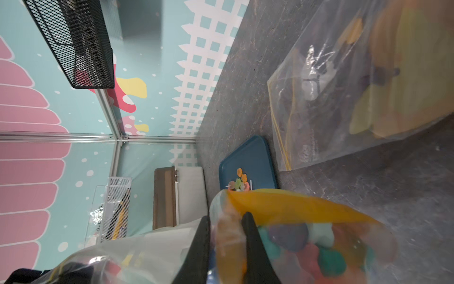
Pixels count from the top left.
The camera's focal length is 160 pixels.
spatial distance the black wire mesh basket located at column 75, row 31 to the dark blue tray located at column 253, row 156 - 42.6 centimeters
